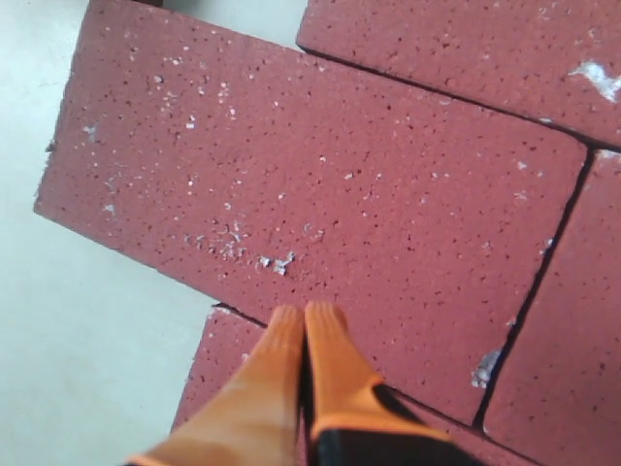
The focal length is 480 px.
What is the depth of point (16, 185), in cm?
32.6
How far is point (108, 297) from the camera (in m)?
0.30
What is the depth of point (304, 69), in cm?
20.7
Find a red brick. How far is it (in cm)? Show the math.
Location: (218, 149)
Edges: (67, 89), (530, 285)
Size in pixels = √((530 − 67)² + (285 − 89)²) = 503 px
True size ≈ 23.6 cm
Distance = focal length × true size / size in pixels = 480 × 23.6 / 503 = 22.5 cm
